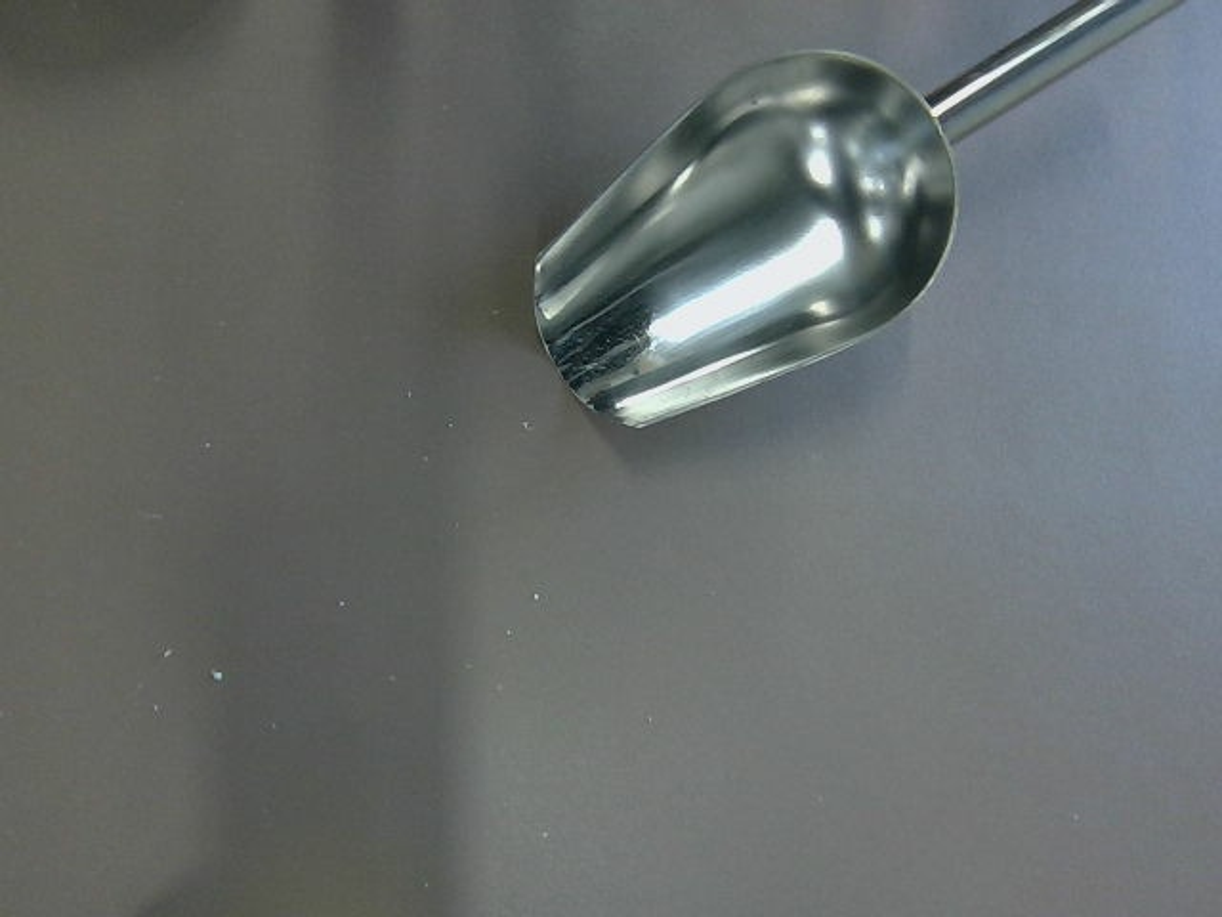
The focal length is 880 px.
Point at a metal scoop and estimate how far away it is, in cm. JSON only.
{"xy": [755, 241], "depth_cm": 30.5}
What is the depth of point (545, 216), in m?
0.326
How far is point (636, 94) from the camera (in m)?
0.328
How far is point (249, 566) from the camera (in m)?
0.320
